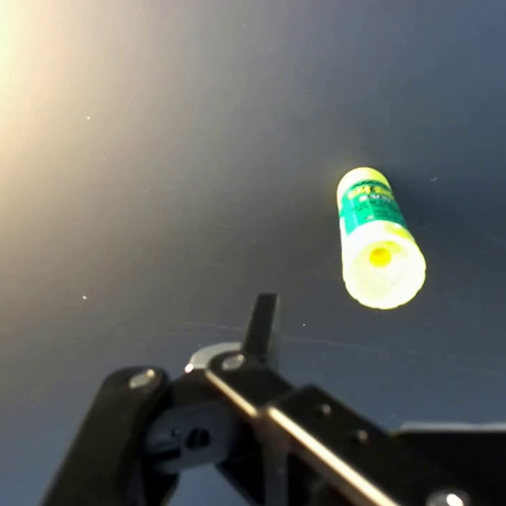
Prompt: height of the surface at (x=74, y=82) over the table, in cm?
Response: 0.0 cm

